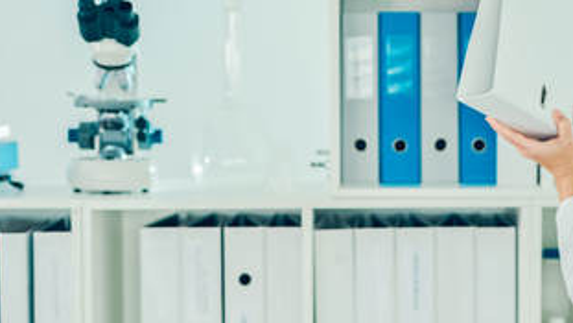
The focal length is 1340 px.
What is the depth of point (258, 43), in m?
2.863
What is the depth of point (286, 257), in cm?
255.6
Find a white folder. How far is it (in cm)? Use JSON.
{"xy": [439, 98], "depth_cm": 245.5}
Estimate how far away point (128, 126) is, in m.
2.551
